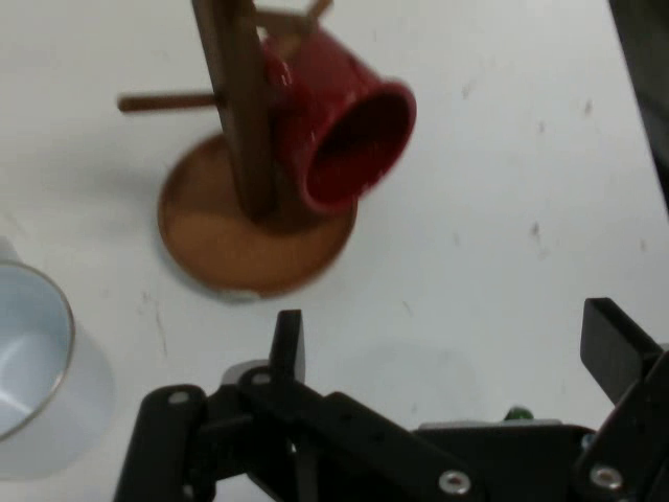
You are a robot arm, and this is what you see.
Q: How wide do my fingers need to spread to hold the red mug seen at (359, 126)? Use centimeters.
A: 9.6 centimeters
Q: what is distance between the white mug seen at (64, 413) and the red mug seen at (359, 126)
Use centimeters.
A: 26.4 centimeters
